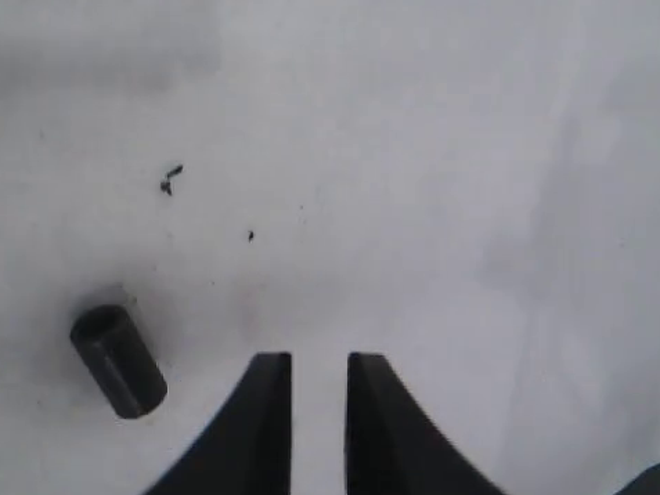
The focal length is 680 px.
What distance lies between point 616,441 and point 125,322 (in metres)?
0.42

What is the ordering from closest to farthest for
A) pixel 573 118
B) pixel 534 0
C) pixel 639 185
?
pixel 534 0, pixel 573 118, pixel 639 185

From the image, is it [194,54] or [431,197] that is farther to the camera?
[431,197]

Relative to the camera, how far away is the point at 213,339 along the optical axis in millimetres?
240

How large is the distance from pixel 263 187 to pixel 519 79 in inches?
5.25

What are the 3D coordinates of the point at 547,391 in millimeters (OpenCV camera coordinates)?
(128, 85, 412)

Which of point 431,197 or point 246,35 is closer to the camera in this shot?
point 246,35

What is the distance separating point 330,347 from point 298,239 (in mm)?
55

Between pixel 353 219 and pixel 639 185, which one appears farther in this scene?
pixel 639 185

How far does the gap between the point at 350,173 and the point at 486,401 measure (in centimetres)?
17.9

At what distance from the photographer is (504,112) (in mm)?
296

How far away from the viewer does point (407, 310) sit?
302 millimetres

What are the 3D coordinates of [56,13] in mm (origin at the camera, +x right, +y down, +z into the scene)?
(-69, -59, 170)

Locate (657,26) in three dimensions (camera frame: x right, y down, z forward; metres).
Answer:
(0.166, -0.112, 0.349)

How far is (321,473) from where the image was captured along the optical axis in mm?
307

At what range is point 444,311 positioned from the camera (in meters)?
0.32

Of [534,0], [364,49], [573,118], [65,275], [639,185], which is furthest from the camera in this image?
[639,185]

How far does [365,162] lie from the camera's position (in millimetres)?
256

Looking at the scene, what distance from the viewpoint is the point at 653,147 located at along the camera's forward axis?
1.276ft

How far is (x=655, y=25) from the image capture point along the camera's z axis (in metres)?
0.35

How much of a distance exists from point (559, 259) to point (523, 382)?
7.4 centimetres

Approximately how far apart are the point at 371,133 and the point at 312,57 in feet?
0.13

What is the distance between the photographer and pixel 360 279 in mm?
276
